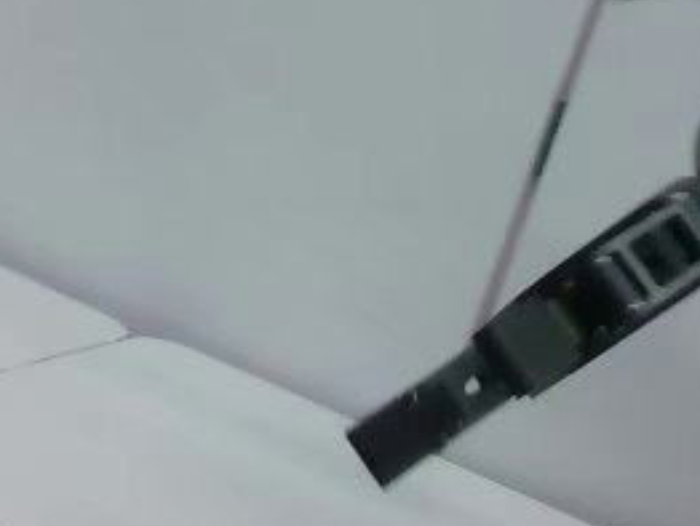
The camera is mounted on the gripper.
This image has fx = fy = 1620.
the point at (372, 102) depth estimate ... 0.858 m.
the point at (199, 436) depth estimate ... 0.771 m.
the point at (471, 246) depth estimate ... 0.853 m.
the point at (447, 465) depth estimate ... 0.858 m.
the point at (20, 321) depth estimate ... 0.845 m.
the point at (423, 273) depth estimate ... 0.863 m.
